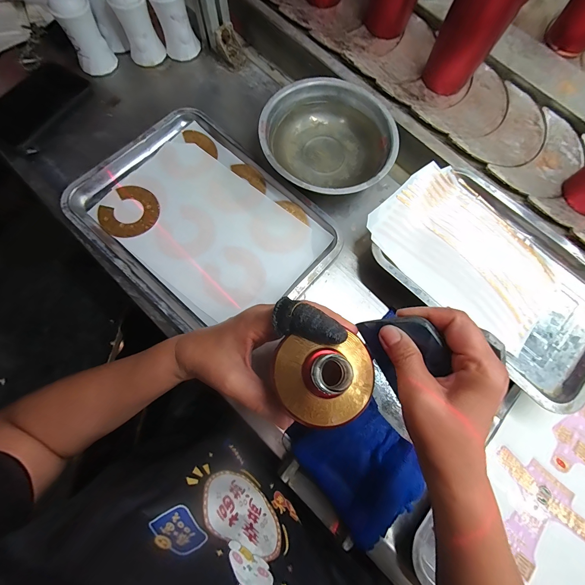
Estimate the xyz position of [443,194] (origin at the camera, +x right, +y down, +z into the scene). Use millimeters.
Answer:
(210, -137, 399)

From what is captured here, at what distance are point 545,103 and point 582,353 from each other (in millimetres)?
431

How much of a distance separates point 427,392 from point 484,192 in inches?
13.98

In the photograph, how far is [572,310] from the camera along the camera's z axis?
1.226ft

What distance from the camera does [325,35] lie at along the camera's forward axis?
0.51m

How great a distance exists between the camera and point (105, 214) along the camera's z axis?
41.6 cm

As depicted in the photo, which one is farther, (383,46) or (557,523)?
(383,46)

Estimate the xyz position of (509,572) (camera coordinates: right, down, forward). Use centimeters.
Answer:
(15.1, 19.4, 19.8)

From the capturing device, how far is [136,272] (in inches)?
15.01

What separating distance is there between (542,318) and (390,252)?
0.21 meters

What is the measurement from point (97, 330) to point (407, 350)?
538mm

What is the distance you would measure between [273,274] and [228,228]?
3.83 inches

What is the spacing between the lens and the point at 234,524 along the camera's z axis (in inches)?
9.74

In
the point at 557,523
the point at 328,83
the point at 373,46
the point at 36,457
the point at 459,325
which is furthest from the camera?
the point at 373,46

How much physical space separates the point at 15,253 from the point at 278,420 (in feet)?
5.30

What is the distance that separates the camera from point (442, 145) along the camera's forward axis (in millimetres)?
445

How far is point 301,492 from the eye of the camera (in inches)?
12.87

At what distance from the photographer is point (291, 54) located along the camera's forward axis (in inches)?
24.01

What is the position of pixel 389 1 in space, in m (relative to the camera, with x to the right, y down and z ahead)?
(0.159, -0.478, 0.469)

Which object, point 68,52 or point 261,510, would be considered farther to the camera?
point 68,52

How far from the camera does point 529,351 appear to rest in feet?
1.16

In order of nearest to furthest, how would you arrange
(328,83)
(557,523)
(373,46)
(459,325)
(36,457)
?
(459,325)
(36,457)
(557,523)
(328,83)
(373,46)
